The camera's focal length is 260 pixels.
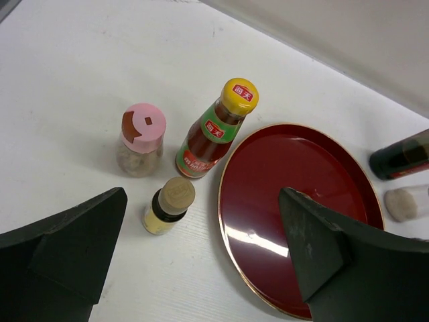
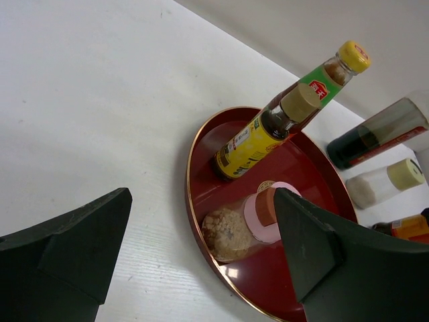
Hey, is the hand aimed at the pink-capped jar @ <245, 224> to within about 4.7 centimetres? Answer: nope
